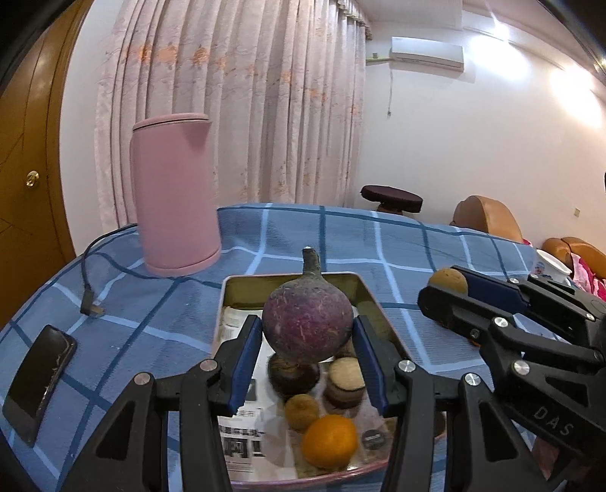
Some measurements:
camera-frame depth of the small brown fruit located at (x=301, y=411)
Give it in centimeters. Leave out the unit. 13.7
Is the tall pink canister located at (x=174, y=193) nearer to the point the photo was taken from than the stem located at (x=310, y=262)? no
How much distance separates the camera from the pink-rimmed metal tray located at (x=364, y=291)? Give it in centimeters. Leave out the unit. 24.3
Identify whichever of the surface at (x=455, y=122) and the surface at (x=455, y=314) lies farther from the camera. surface at (x=455, y=122)
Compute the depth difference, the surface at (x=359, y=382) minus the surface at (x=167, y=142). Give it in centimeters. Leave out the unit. -7.3
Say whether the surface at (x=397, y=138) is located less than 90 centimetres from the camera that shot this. no
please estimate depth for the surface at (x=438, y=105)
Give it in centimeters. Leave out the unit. 176.3
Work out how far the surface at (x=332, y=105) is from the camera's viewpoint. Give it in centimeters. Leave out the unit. 171.1
